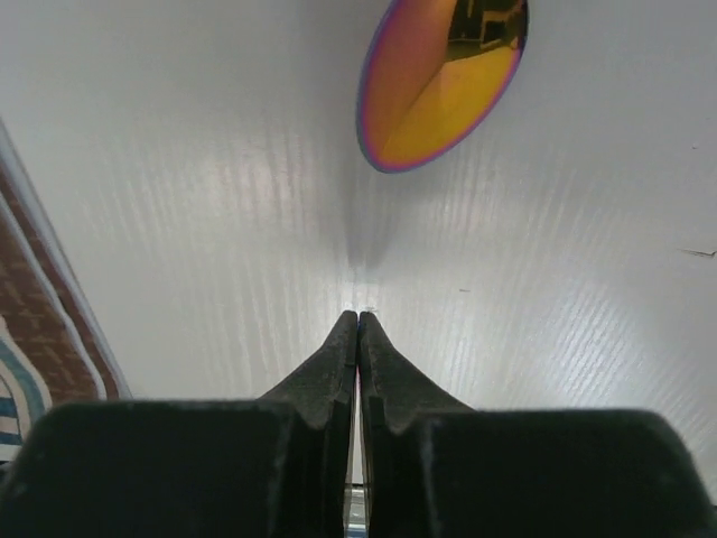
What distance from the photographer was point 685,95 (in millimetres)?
116

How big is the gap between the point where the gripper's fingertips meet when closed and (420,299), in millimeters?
29

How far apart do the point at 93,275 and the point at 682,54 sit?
0.656 ft

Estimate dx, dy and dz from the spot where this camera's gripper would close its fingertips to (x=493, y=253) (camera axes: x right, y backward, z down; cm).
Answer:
(4.7, -0.1, -2.2)

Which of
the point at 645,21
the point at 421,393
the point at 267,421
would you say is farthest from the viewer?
the point at 645,21

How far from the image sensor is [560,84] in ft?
0.38

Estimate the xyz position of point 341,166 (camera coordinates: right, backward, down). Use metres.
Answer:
(-0.006, -0.133, -0.031)

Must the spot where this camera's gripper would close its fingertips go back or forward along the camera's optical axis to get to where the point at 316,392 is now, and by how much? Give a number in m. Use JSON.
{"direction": "back", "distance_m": 0.069}

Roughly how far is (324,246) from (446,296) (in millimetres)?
50

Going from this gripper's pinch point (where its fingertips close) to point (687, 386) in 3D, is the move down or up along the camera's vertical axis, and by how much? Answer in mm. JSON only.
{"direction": "down", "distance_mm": 34}

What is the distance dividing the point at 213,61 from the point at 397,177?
0.06m

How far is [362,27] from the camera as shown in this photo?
109mm

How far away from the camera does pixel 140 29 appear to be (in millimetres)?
112

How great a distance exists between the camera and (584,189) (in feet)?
0.44

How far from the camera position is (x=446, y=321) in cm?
17.2

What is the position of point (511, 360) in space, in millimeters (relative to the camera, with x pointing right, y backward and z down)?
(63, -185, 39)

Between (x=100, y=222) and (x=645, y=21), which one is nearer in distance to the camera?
(x=645, y=21)

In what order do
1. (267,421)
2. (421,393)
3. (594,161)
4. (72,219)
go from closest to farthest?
1. (267,421)
2. (421,393)
3. (594,161)
4. (72,219)

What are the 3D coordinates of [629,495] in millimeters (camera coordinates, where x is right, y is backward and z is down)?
(18, -30, 16)

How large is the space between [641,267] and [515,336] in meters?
0.05

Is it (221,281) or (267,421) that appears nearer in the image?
(267,421)

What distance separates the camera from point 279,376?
0.652 ft

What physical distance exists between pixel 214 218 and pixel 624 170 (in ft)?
0.43

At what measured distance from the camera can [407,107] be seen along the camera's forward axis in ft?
0.36

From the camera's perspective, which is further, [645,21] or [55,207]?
[55,207]

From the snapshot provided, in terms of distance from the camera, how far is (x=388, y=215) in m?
0.14

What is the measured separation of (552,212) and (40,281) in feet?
0.61
